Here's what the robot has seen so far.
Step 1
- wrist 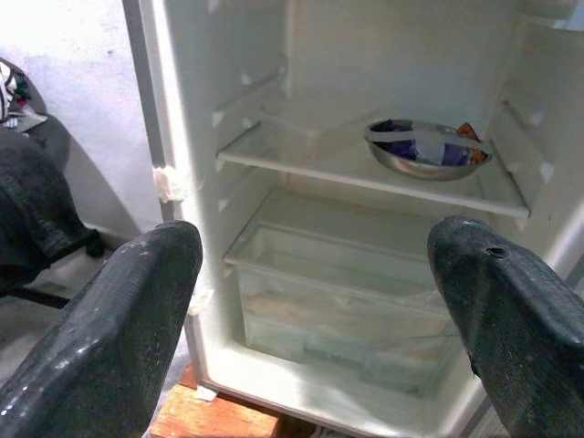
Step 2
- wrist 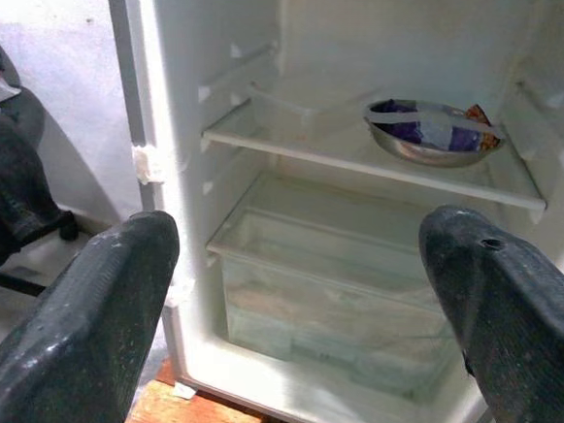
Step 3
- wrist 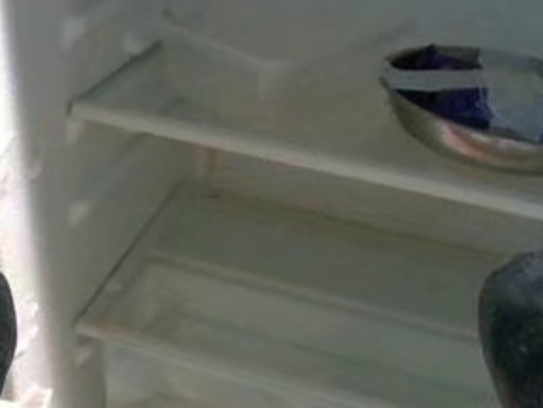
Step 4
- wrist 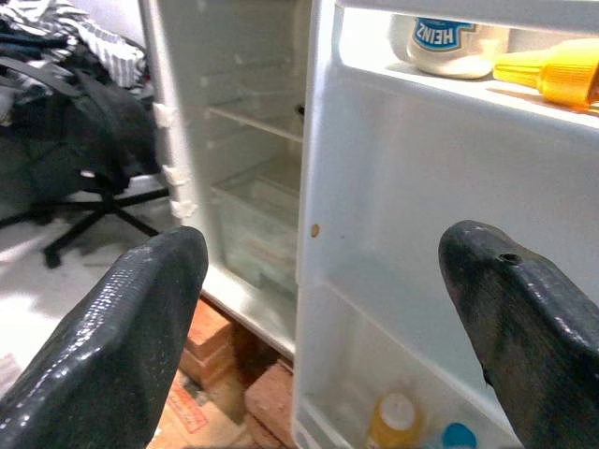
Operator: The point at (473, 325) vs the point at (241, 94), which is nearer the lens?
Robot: The point at (473, 325).
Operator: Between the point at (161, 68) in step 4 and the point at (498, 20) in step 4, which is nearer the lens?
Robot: The point at (498, 20) in step 4.
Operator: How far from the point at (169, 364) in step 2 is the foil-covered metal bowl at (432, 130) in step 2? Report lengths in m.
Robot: Approximately 0.569 metres.
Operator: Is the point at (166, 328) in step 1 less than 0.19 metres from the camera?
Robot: Yes.
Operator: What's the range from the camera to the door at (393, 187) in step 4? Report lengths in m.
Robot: Approximately 0.348 metres.
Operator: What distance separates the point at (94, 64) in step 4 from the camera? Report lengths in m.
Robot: Approximately 1.116 metres.
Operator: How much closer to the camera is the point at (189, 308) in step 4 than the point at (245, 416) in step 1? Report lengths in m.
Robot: 0.546 metres.
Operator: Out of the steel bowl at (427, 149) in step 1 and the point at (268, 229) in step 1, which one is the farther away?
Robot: The point at (268, 229) in step 1.
